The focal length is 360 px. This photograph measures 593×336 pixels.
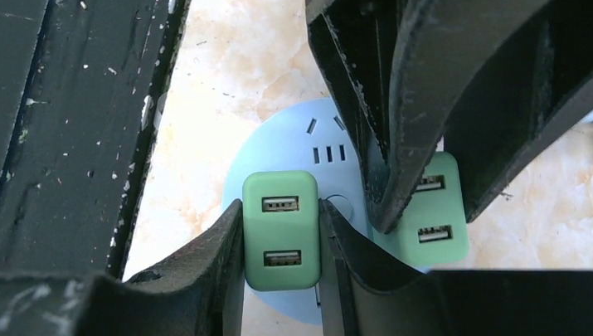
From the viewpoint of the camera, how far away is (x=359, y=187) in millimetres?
174

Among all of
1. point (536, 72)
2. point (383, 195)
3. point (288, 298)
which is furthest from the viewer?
point (288, 298)

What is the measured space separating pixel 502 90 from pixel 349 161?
0.08 meters

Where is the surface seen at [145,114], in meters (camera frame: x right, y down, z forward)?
(-0.081, -0.029, 0.191)

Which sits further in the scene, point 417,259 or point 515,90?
point 417,259

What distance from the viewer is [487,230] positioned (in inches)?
8.14

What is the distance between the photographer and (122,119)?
0.19 metres

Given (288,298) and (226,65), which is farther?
(226,65)

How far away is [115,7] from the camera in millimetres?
191

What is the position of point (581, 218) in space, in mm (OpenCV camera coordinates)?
(170, 30, 213)

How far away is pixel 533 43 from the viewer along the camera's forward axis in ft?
0.28

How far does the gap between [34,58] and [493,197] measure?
0.22 metres

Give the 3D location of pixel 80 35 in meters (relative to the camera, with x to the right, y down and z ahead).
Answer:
(-0.115, -0.071, 0.188)

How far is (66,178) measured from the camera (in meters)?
0.18

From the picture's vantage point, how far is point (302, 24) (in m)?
0.20

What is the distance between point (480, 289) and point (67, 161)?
20.5 centimetres

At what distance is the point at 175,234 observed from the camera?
19.1cm

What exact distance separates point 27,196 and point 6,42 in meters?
0.08

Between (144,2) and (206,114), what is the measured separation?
71 millimetres

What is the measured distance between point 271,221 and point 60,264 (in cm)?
13.4

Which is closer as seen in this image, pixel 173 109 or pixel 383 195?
pixel 383 195

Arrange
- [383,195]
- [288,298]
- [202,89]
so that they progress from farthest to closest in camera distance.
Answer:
[202,89]
[288,298]
[383,195]

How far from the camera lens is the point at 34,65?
18.4 centimetres
